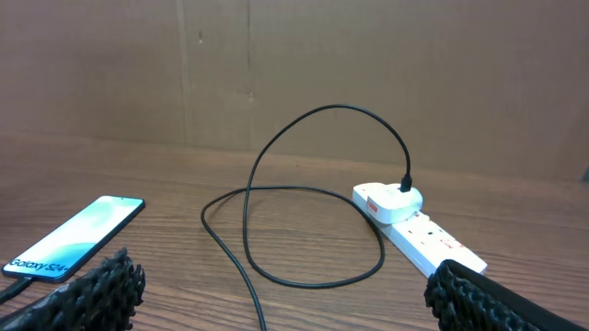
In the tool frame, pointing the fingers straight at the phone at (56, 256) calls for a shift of 27 cm to the left and 17 cm down.
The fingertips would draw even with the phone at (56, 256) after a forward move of 19 cm.
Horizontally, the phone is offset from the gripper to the left.
